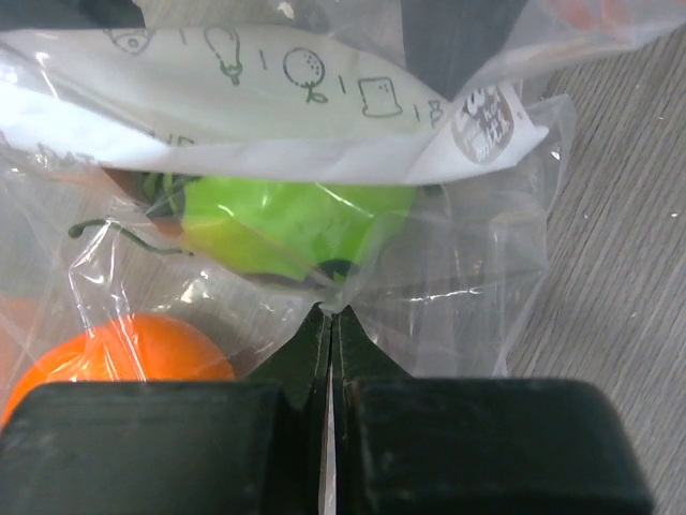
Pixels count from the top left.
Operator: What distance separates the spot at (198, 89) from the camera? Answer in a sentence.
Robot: I'd estimate 7.8 cm.
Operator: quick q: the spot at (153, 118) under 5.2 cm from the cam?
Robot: no
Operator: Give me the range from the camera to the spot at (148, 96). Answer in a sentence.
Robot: The spot at (148, 96) sits about 7.6 cm away.
